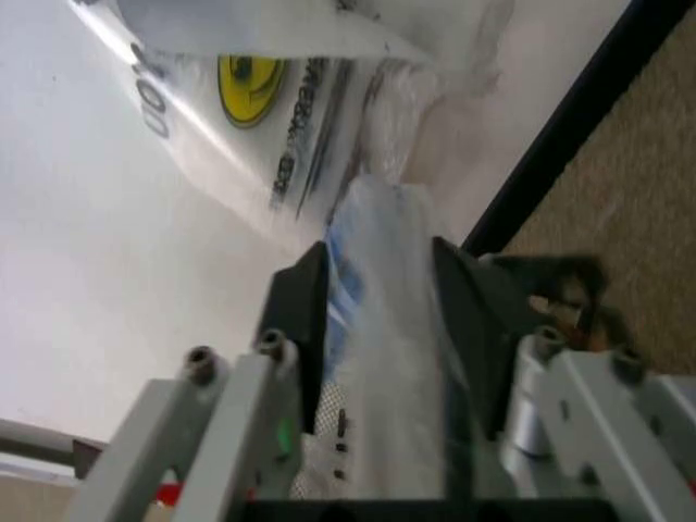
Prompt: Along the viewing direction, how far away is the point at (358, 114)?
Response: About 358 mm.

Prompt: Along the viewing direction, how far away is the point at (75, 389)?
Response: About 685 mm.

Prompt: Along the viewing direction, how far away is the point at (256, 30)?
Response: About 244 mm.

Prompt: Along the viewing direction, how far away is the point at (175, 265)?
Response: About 509 mm.

